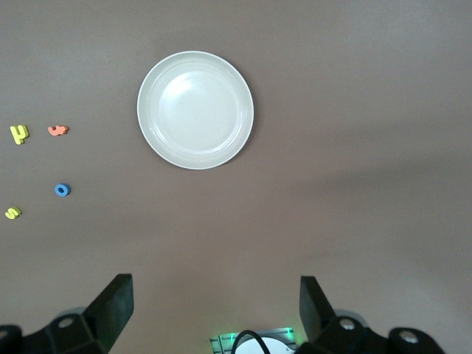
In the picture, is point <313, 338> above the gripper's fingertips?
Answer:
No
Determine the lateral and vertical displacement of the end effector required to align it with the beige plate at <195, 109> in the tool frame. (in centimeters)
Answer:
Left 6.0 centimeters, up 14.0 centimeters
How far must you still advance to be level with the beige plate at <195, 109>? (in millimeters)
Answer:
Roughly 357 millimeters
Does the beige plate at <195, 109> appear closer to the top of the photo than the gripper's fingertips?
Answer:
Yes
